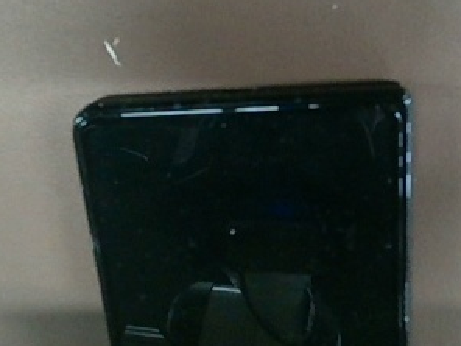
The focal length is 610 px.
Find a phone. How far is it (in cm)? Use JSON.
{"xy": [248, 211], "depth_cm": 12.8}
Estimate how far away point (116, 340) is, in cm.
13.9
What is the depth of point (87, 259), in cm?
14.4
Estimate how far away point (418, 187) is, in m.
0.139
